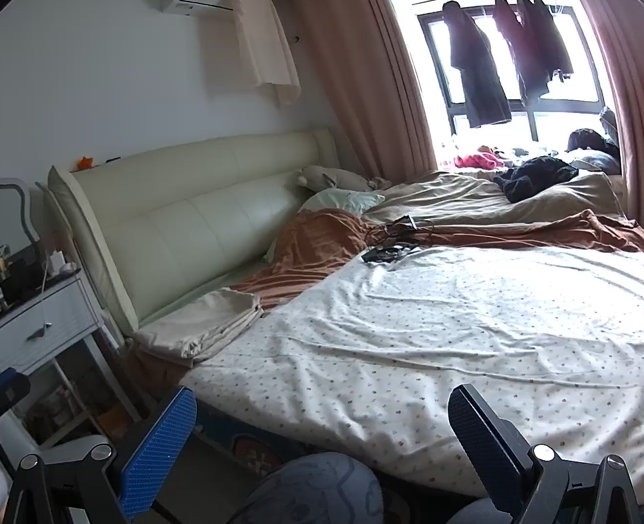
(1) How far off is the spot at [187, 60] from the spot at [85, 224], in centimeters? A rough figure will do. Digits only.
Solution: 112
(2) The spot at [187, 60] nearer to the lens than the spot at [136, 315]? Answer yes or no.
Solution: No.
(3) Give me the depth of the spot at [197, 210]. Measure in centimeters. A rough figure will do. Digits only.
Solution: 120
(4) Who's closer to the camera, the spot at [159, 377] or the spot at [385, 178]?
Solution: spot at [159, 377]
